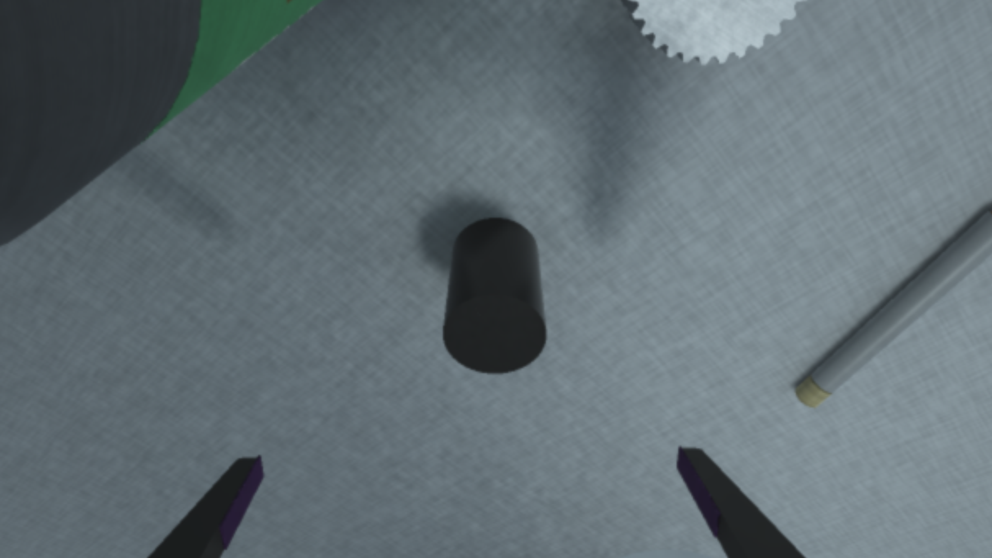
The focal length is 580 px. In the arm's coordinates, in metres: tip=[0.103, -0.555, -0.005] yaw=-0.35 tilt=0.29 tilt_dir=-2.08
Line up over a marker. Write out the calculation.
Marker: at (907, 306)
Where the gripper would land: (477, 346)
Error right in the image ≈ 0.163 m
Error up in the image ≈ -0.010 m, ignoring height (the point only appears above the landing spot because of the viewpoint)
Image right, in the arm's axes = (cos(yaw), sin(yaw)) = (cos(-0.35), sin(-0.35)) = (0.939, -0.343)
Image up, in the arm's axes = (-sin(yaw), cos(yaw)) = (0.343, 0.939)
Move = error right × image right + error up × image up = 0.163 × (0.939, -0.343) + (-0.010) × (0.343, 0.939) = (0.150, -0.065) m
Goal = tip + move = (0.103, -0.555) + (0.150, -0.065) = (0.253, -0.620) m
Distance to move = √(0.150² + (-0.065)²) = 0.163 m
Lined up before moving (within 0.02 m)? 0.163 ≥ 0.02, so no
